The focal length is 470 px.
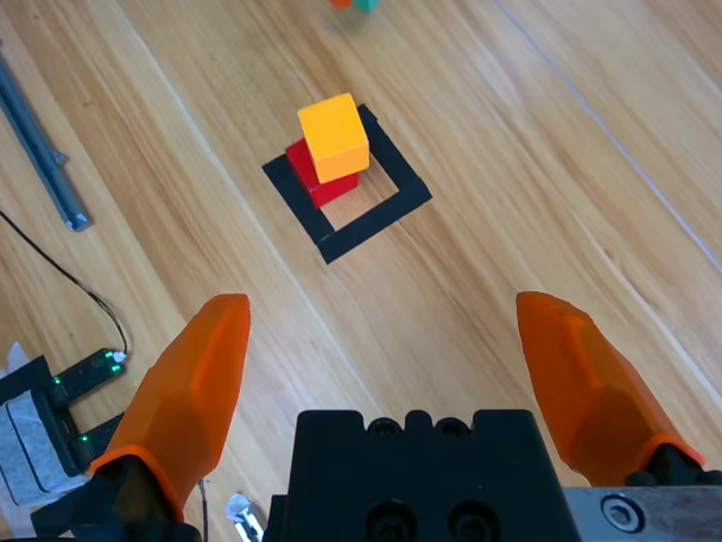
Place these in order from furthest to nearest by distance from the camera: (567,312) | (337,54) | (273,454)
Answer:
(337,54)
(273,454)
(567,312)

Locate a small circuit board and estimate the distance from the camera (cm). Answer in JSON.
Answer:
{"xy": [86, 376], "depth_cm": 35.2}

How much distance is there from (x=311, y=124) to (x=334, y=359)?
17.3 centimetres

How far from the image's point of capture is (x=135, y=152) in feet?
1.310

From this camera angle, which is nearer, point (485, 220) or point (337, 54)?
point (485, 220)

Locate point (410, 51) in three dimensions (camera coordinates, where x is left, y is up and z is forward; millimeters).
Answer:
(-43, 192, 410)

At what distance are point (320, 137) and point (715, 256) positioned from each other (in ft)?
1.062

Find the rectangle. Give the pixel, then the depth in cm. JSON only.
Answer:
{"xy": [390, 209], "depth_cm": 38.2}

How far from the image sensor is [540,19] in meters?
0.412

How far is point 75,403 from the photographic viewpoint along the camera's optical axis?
1.174 ft

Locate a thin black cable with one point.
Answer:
[61,269]

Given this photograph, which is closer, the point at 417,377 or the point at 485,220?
the point at 417,377

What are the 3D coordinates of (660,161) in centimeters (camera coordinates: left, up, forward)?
(-24.9, 9.1, 38.2)

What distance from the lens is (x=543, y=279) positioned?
0.366 m

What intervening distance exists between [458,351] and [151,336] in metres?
0.242

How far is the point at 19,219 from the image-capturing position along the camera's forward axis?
390 mm

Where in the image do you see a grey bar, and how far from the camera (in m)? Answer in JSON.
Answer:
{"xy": [32, 136], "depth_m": 0.390}

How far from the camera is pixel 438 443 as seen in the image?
7.6cm

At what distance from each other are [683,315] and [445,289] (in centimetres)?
18.6

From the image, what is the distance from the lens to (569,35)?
408mm

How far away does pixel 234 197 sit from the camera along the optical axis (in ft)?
1.274
